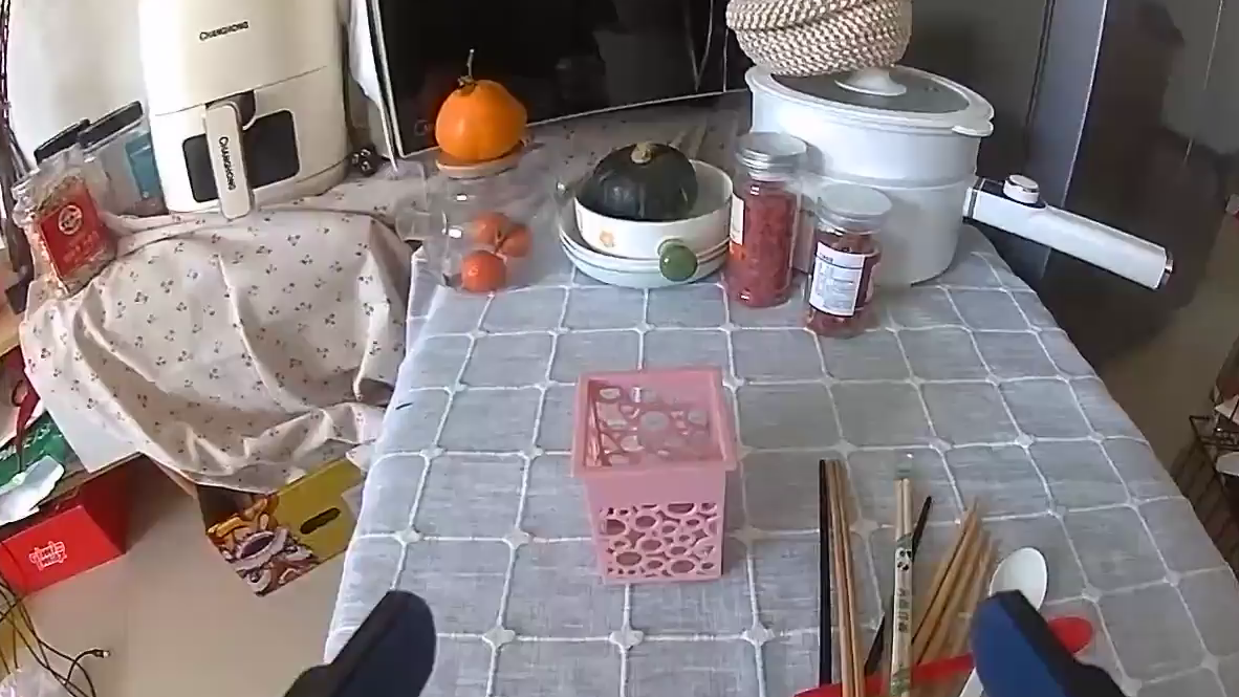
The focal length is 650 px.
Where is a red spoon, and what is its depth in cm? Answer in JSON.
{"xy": [930, 672], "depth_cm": 29.8}
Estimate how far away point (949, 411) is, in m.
0.47
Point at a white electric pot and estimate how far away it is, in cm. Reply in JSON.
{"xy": [907, 132], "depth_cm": 45.8}
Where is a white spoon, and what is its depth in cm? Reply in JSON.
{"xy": [1023, 572], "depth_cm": 34.3}
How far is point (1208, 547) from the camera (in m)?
0.35
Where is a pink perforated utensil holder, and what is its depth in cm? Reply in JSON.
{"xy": [651, 435], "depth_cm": 36.9}
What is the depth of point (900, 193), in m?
0.50
